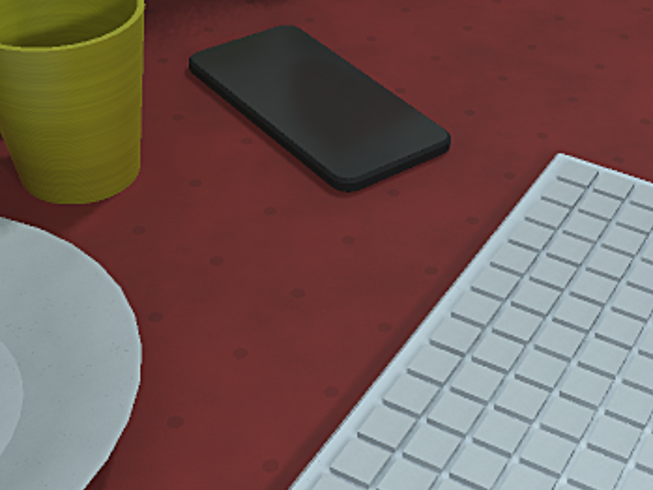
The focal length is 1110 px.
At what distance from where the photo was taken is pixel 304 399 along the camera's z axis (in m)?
0.45

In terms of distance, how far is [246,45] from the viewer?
0.65 meters

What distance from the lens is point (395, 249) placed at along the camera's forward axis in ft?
1.70

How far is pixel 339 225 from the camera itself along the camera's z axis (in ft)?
1.75

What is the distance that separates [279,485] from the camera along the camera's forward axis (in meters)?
0.41

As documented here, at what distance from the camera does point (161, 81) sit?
63.5cm

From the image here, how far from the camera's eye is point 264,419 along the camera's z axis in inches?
17.24
